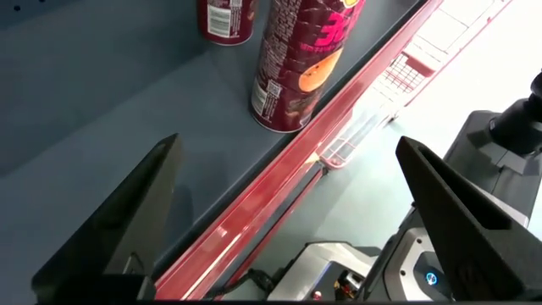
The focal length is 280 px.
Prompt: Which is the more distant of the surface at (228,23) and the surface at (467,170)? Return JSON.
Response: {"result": "surface at (467,170)"}

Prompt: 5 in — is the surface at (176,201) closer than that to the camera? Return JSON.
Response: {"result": false}

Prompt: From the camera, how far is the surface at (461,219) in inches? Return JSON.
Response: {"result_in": 3.3}

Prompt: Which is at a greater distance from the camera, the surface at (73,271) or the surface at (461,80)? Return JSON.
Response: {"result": "surface at (461,80)"}

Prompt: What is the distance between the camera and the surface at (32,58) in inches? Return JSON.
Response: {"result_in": 10.7}

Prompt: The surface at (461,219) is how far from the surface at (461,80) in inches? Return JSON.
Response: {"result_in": 87.9}

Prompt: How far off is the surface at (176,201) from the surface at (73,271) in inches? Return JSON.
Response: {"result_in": 6.6}

